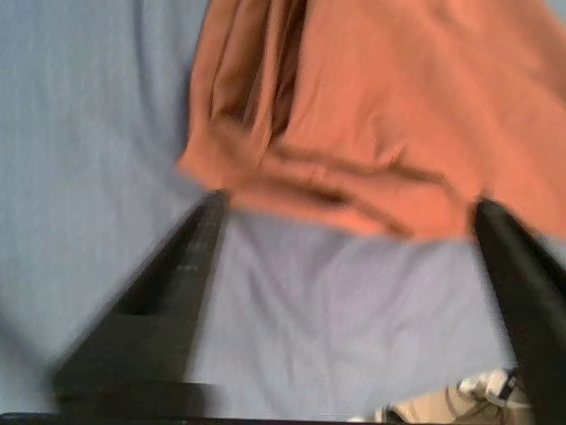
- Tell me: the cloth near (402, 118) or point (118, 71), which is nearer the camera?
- point (118, 71)
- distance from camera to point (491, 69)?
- about 11.5 inches
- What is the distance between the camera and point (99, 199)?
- about 8.5 inches
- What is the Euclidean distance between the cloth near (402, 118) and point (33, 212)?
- about 8.9 inches
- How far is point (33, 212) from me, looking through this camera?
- about 8.1 inches
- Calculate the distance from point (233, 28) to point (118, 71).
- about 2.4 inches
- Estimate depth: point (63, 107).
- about 7.6 inches
